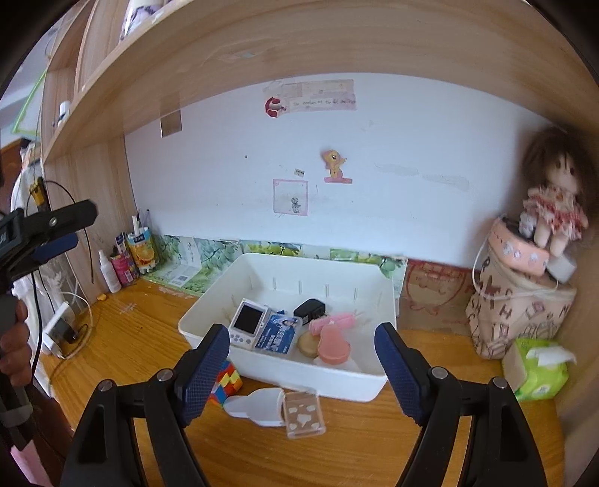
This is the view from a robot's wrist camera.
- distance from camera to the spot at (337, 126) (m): 0.34
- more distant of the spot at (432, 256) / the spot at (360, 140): spot at (432, 256)
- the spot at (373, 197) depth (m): 0.38
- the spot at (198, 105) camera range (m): 0.38
